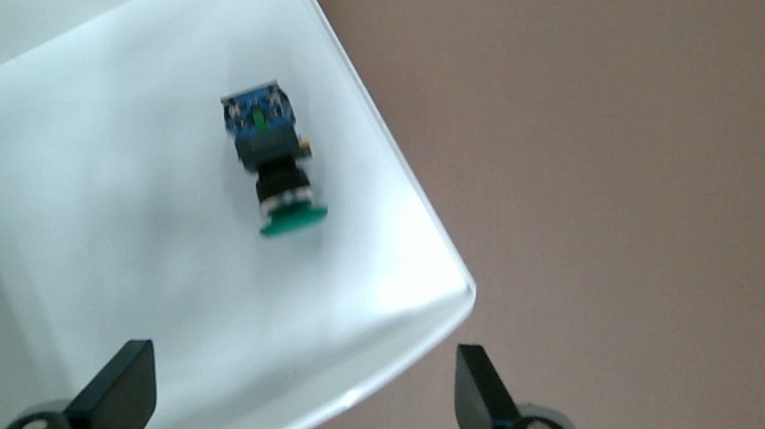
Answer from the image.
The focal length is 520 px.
(1) If the pulled-out lowest drawer at (77, 183) were pushed directly away from the centre of the photo, which way would it move in the image, right or left?
Solution: Left
(2) Once the photo is flipped left to right, which side of the frame holds the pulled-out lowest drawer at (77, 183), left or right?
Solution: Right
